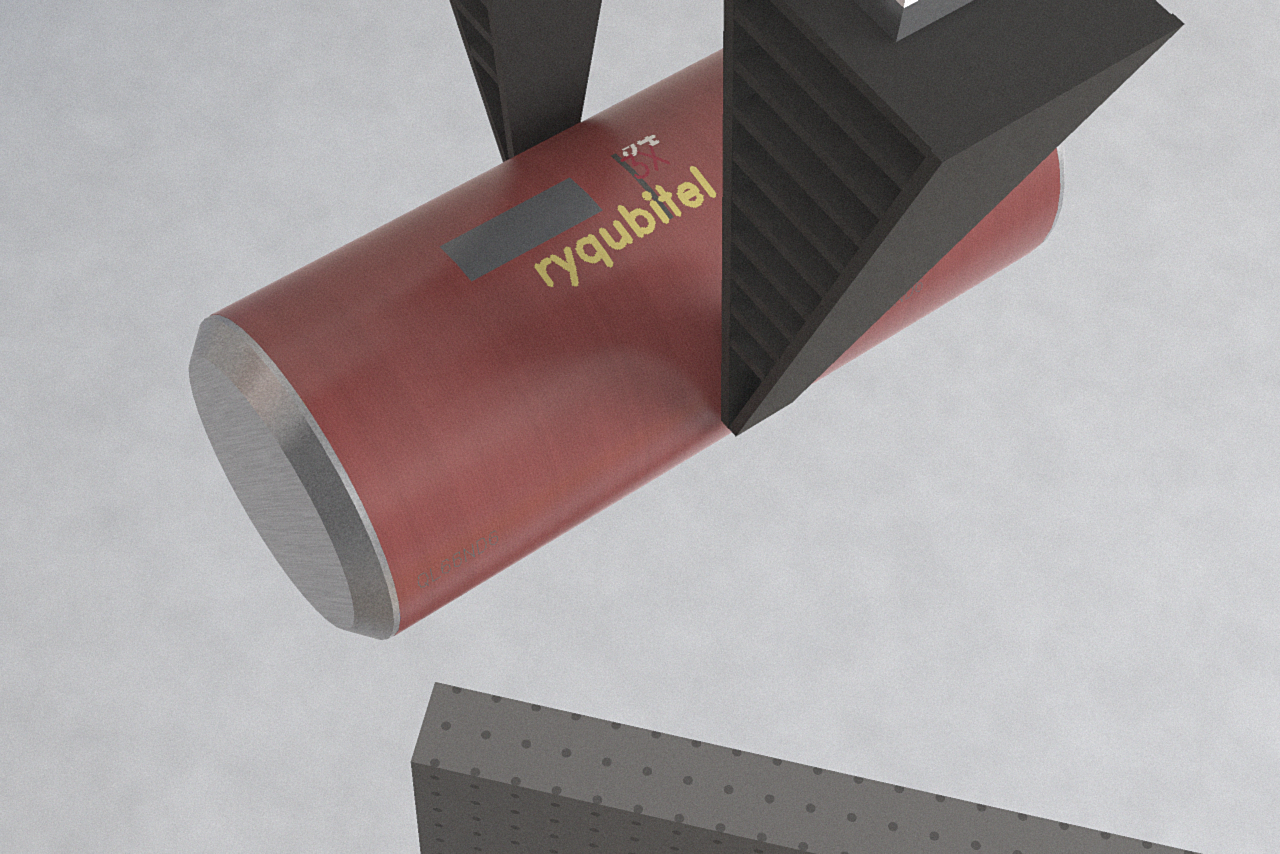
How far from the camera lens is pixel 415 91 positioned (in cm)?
208.8

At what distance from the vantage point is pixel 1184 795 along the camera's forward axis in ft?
5.645

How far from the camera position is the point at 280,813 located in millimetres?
1677

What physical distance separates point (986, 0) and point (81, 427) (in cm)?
172.0

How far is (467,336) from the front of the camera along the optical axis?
0.292 metres

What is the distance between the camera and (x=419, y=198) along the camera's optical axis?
6.613 feet

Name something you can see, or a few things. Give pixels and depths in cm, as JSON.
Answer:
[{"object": "can", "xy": [509, 357], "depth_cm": 29.3}]

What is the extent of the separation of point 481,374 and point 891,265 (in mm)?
65

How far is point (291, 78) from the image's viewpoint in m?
2.089

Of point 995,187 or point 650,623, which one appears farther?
point 650,623

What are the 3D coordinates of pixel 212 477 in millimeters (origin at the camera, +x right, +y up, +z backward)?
(-369, -44, -1840)

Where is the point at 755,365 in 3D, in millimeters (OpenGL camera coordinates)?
(16, 8, -292)

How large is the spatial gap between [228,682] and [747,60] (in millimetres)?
1555

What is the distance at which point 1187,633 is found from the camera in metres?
1.801

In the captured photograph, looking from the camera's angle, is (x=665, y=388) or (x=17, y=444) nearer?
(x=665, y=388)

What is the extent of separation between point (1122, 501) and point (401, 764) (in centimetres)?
66.7

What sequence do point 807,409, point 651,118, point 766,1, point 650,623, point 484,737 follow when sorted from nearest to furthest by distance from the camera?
point 766,1 < point 651,118 < point 484,737 < point 650,623 < point 807,409

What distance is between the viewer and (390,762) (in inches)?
67.09
